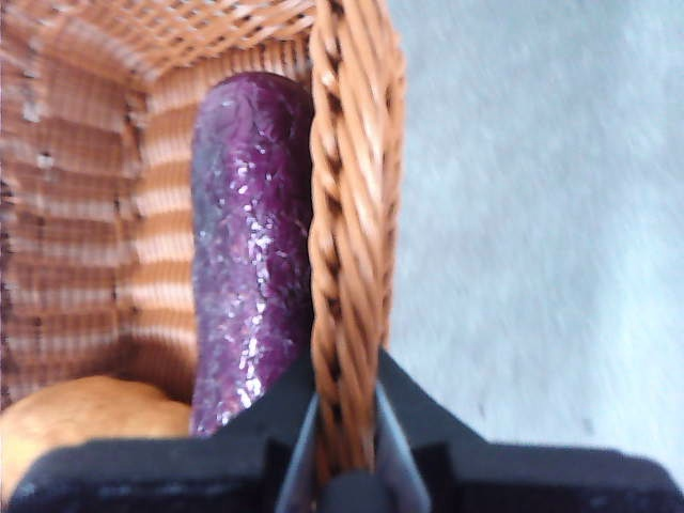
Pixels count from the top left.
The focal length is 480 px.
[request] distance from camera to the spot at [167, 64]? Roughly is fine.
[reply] 23 cm or so.
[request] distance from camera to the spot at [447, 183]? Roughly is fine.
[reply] 29 cm or so.
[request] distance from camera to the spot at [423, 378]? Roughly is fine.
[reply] 29 cm or so.
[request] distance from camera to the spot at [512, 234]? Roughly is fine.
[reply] 27 cm or so.
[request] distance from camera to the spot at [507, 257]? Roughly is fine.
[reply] 27 cm or so.
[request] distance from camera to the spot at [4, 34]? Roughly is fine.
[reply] 21 cm or so.
